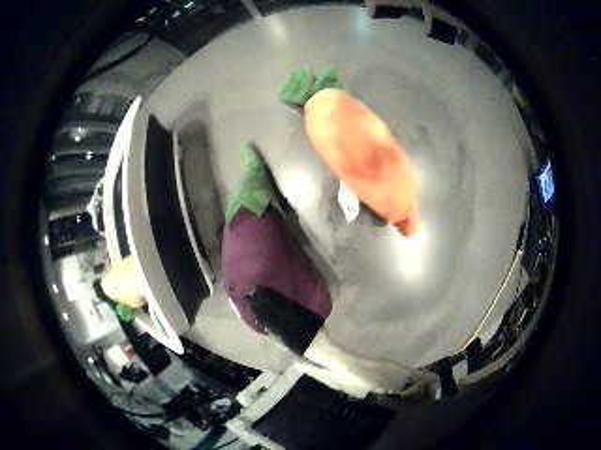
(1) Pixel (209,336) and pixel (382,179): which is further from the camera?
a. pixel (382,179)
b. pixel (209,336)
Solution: b
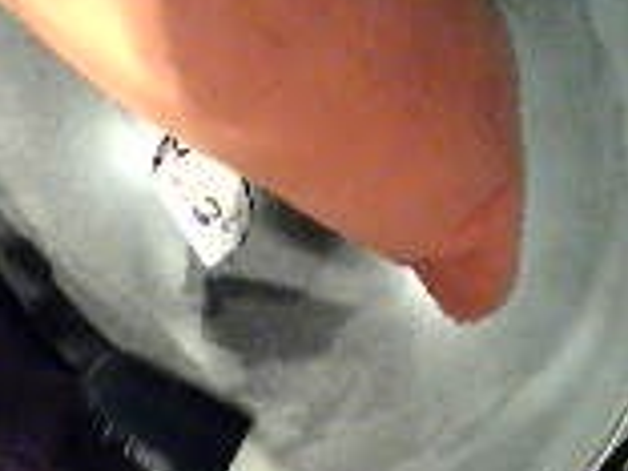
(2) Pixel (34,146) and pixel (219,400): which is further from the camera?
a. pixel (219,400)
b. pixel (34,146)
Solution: a
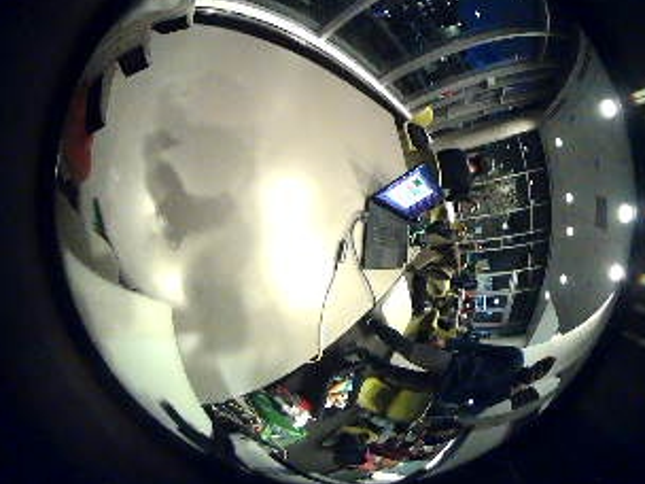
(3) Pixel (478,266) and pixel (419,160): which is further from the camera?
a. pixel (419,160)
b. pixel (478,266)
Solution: b
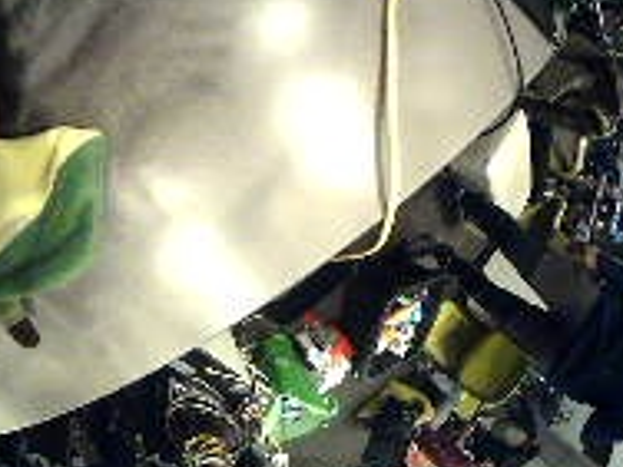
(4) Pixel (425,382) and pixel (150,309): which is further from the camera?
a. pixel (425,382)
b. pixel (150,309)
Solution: a
